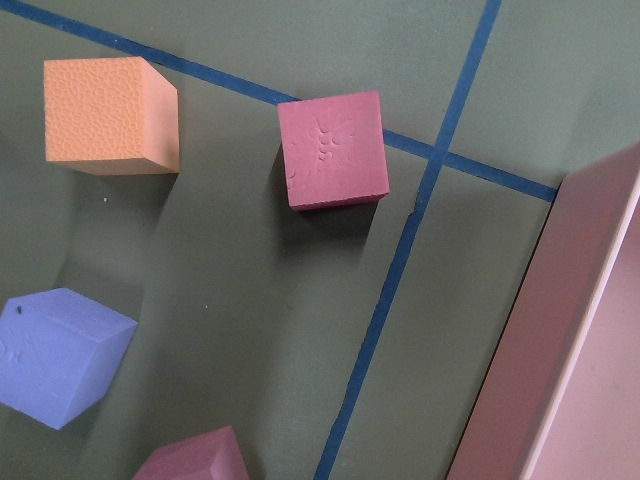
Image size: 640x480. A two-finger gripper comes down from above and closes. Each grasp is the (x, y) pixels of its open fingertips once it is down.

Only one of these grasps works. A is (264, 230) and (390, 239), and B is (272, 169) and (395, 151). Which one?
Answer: B

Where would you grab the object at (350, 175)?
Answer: [[271, 166], [395, 149]]

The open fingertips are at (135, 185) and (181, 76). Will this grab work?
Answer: Yes

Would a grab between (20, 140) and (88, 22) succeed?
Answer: No

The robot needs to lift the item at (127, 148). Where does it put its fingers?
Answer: [[114, 55], [123, 189]]

